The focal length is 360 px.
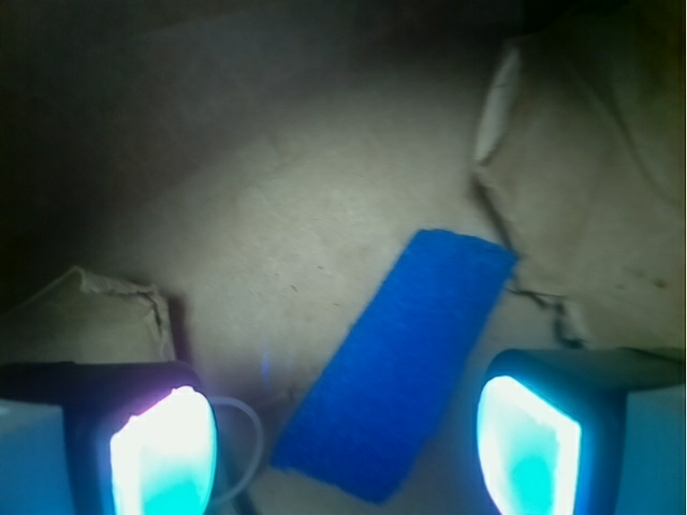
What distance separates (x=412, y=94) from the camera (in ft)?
0.35

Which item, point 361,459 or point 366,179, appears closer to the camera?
point 361,459

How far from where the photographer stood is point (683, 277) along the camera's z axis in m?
0.09

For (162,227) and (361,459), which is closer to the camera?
(361,459)

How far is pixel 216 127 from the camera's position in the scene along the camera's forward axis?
0.10 meters

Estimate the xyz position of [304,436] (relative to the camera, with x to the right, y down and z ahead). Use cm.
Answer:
(-0.5, 4.1, 8.2)

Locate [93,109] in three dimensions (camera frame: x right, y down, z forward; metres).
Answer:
(-0.061, -0.040, 0.088)

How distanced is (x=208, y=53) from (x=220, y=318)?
74mm

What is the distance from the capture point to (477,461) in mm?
94

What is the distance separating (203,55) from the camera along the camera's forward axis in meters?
0.09

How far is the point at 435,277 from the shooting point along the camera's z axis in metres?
0.09

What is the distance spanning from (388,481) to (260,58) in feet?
0.37

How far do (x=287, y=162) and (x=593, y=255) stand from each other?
0.306 feet

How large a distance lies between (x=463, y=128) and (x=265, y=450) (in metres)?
0.11

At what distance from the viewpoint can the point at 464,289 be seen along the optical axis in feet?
0.28

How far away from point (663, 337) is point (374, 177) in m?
0.10

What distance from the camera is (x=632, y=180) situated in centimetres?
9.7

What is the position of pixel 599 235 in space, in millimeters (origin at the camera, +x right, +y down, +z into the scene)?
(78, -8, 96)

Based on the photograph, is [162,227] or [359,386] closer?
[359,386]

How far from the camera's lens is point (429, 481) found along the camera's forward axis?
0.310 feet

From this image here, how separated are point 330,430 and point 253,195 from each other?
0.07m
